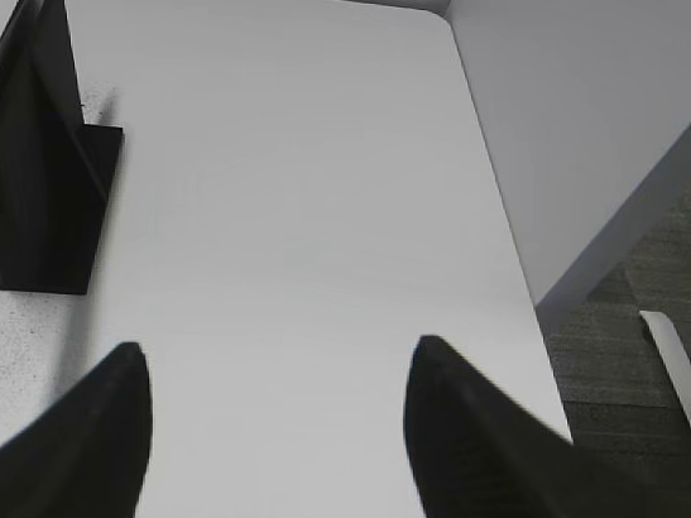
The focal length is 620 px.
Prompt: If the gripper moves 20 cm in the direction it points, is it still short of the black stand at (41, 181), or not?
Response: yep

Prompt: Side of the black stand at (41, 181) with respect to the end effector: left or right? Reply in plain English.
Response: Left, I think.

